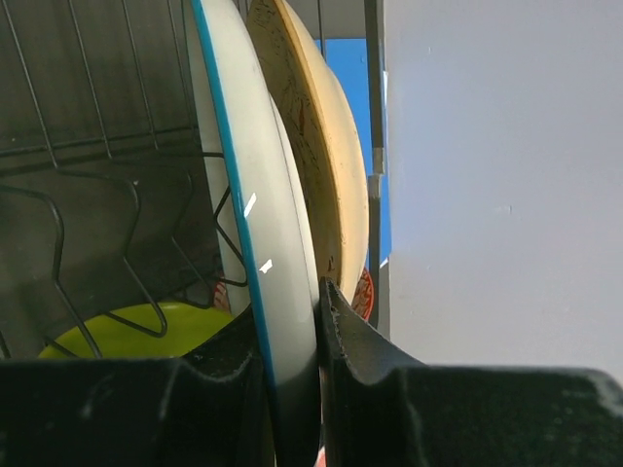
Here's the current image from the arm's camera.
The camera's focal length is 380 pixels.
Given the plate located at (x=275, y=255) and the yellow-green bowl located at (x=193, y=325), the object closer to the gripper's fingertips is the plate.
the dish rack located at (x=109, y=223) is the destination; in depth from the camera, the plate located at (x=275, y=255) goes farther
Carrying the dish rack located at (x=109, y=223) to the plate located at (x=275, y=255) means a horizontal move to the right in the frame.
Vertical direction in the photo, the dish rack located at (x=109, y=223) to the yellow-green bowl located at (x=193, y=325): down.
